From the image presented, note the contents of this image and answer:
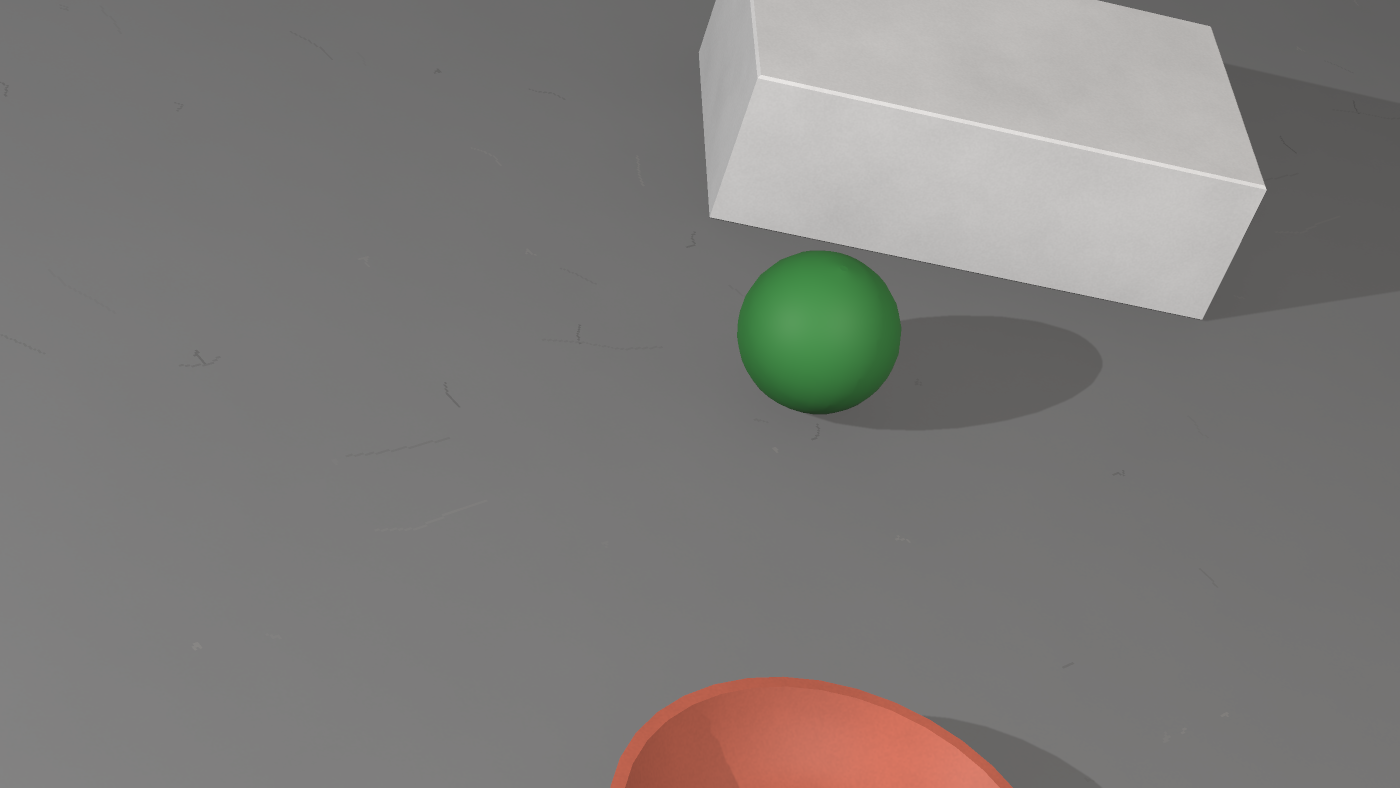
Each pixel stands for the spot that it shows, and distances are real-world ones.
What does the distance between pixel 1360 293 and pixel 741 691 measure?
32.5 cm

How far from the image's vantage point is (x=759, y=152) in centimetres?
76.3

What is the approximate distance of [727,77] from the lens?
0.790m

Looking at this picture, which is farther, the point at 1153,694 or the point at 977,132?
the point at 977,132

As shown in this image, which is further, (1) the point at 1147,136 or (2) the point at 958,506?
(1) the point at 1147,136

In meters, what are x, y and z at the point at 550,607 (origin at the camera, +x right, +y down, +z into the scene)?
(-0.035, 0.050, 0.636)

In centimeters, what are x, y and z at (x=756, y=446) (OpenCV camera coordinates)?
(1.5, 1.4, 70.3)

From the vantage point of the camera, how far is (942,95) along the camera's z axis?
766 mm

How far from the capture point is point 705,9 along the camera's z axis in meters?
0.867

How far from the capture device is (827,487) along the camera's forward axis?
2.291ft

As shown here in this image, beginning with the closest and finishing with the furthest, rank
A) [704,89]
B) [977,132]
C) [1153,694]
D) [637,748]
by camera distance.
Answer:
[637,748], [1153,694], [977,132], [704,89]

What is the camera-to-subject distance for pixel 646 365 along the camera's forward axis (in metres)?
0.717

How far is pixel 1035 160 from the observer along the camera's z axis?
0.768 m

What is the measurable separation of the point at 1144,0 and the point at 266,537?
17.68 inches

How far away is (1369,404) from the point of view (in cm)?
79.8

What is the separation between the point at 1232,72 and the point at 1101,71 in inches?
5.74

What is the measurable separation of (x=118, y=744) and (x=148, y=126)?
22.4cm
